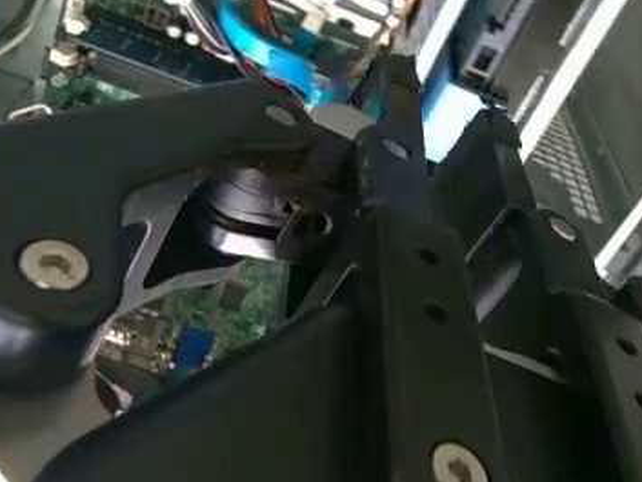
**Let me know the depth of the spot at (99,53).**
0.349 m from the camera.

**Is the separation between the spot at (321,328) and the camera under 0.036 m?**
No.

